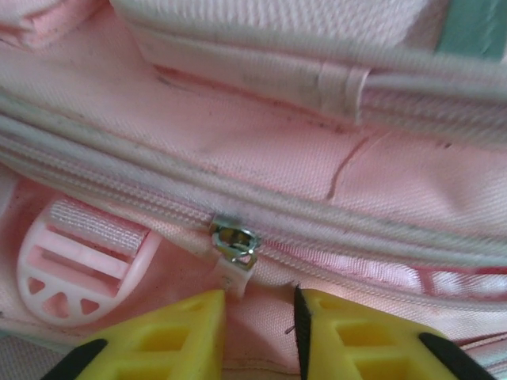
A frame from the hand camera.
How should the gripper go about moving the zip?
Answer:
Grip the pull tab firmly and draw it gently along the line of the zip.
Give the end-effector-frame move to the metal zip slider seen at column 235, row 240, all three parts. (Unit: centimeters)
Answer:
left: 1 / up: 2 / forward: 0
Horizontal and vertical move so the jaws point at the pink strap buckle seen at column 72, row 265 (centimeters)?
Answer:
left: 6 / up: 1
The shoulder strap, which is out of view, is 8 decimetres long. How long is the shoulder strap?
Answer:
8 decimetres
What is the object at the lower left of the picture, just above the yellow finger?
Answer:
A pink plastic strap buckle
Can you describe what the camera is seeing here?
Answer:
This is a close-up of pink fabric, likely a bag, with zips running across it and some dark marks on the cloth. A plastic buckle and part of a green patch are also in view. Two yellow gripper fingers with dark tips reach in from the bottom edge.
